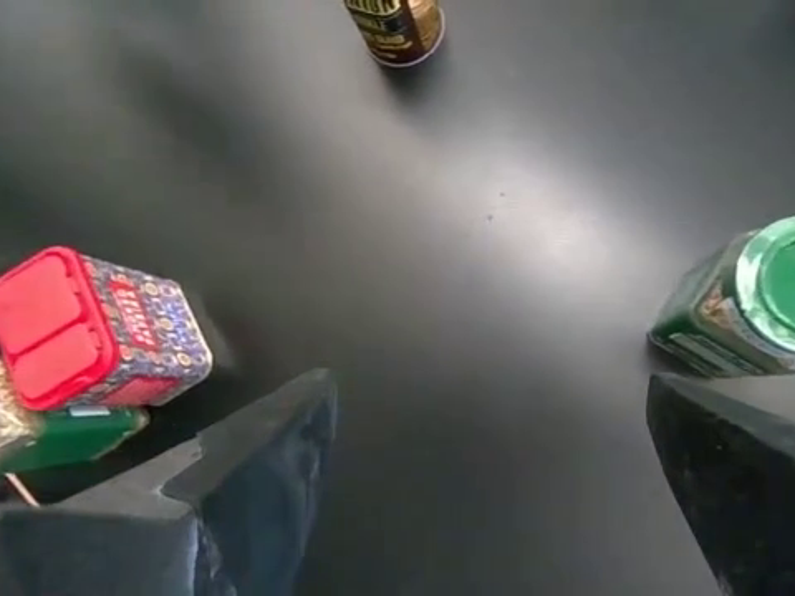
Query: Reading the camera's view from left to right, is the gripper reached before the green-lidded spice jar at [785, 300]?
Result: yes
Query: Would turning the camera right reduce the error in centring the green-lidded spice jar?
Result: yes
